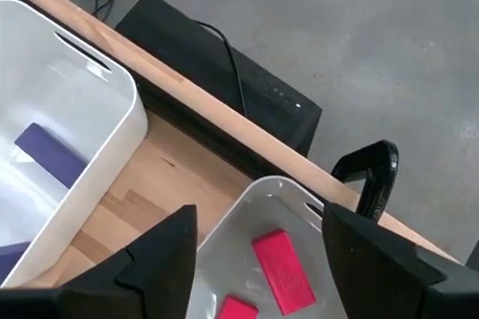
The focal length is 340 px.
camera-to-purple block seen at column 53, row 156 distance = 30 centimeters
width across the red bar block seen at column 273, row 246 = 3 centimeters
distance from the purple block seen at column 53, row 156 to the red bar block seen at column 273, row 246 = 20 centimeters
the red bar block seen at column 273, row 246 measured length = 6 centimeters
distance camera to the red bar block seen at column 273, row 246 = 28 centimeters
